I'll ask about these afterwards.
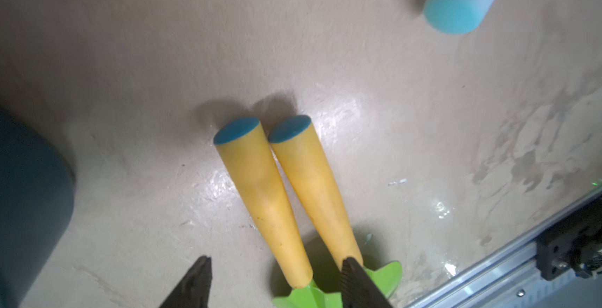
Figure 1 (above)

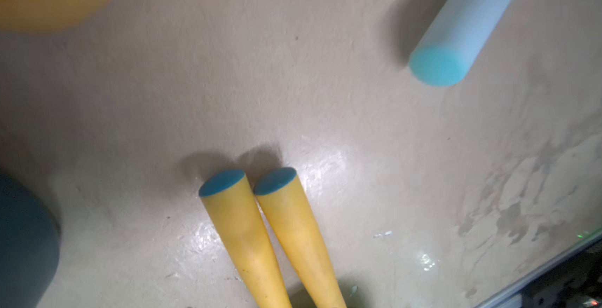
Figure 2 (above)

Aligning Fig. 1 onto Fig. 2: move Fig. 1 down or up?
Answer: Down.
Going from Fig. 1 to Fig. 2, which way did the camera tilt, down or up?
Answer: Up.
